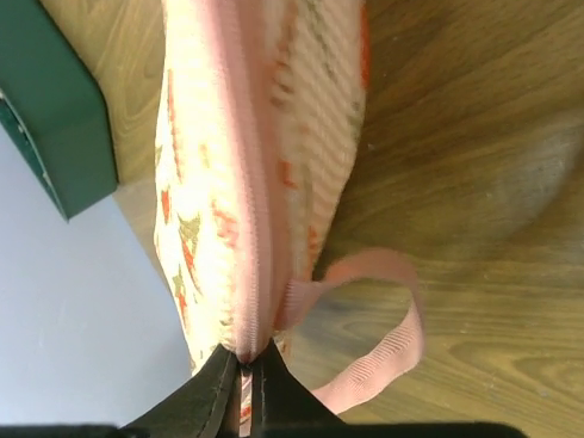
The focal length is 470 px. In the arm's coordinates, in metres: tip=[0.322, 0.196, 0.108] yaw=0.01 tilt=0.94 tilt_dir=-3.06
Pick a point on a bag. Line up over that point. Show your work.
Bag: pixel (266, 84)
Going straight down, the gripper lands at: (443, 216)
Error right in the picture ≈ -0.012 m
Error up in the picture ≈ 0.075 m
Picture right, in the arm's axes = (cos(yaw), sin(yaw)) = (cos(0.01), sin(0.01)) = (1.000, 0.010)
Picture up, in the arm's axes = (-sin(yaw), cos(yaw)) = (-0.010, 1.000)
Move = error right · picture right + error up · picture up = -0.012 · (1.000, 0.010) + 0.075 · (-0.010, 1.000) = (-0.013, 0.075) m
Goal = tip + move = (0.322, 0.196) + (-0.013, 0.075) = (0.309, 0.271) m
Length of the move = √((-0.013)² + 0.075²) = 0.076 m
Lined up already (within 0.02 m)? 0.076 ≥ 0.02, so no
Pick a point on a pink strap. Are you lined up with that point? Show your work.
Pink strap: pixel (398, 352)
Going straight down, the gripper lands at: (443, 216)
Error right in the picture ≈ 0.012 m (as if seen from straight overhead; perspective puts the point's pixel left of the landing spot)
Error up in the picture ≈ -0.082 m
Picture right, in the arm's axes = (cos(yaw), sin(yaw)) = (cos(0.01), sin(0.01)) = (1.000, 0.010)
Picture up, in the arm's axes = (-sin(yaw), cos(yaw)) = (-0.010, 1.000)
Move = error right · picture right + error up · picture up = 0.012 · (1.000, 0.010) + (-0.082) · (-0.010, 1.000) = (0.013, -0.082) m
Goal = tip + move = (0.322, 0.196) + (0.013, -0.082) = (0.335, 0.114) m
Length of the move = √(0.013² + (-0.082)²) = 0.083 m
Lined up (within 0.02 m)? 0.083 ≥ 0.02, so no
